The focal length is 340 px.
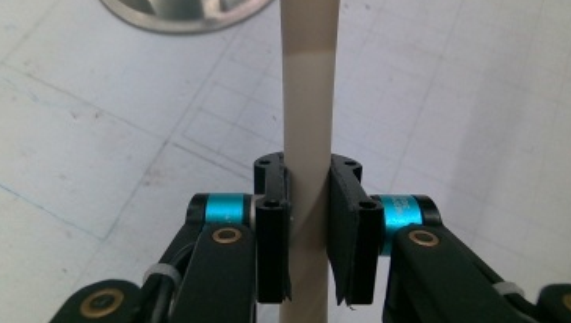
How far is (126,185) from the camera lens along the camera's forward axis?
185 millimetres

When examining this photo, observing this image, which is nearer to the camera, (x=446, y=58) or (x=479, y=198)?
(x=479, y=198)

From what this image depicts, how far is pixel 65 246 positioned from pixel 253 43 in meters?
0.162

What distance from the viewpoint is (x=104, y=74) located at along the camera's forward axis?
21.0 cm

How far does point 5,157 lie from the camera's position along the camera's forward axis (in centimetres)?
18.9

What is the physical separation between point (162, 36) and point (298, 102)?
172 mm

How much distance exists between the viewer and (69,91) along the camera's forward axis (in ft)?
0.672

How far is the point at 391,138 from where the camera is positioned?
0.656 feet

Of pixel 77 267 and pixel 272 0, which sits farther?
pixel 272 0

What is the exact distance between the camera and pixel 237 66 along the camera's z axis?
21.4 centimetres

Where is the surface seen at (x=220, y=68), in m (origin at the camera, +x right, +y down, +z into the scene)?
(-0.041, -0.059, 0.214)

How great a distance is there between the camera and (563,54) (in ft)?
0.732

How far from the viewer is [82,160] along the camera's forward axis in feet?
0.622

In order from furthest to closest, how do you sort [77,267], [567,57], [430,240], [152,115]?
[567,57] > [152,115] > [77,267] > [430,240]

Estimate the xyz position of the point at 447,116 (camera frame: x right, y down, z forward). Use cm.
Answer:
(9.6, -2.6, 20.6)

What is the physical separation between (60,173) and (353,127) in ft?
0.559

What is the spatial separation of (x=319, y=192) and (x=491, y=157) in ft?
0.492

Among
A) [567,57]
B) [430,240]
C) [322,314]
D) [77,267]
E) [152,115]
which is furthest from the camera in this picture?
[567,57]

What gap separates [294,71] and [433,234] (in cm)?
4.8

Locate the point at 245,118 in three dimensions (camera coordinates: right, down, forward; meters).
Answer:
(-0.024, -0.026, 0.202)

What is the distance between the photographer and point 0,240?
0.173 m

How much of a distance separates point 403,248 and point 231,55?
0.594 feet

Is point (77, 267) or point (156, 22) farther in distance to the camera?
point (156, 22)
